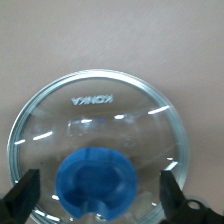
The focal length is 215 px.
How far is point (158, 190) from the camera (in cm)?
21.5
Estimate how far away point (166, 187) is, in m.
0.127
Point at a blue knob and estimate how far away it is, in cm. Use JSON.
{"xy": [97, 182], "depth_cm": 17.7}
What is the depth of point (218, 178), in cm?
21.7
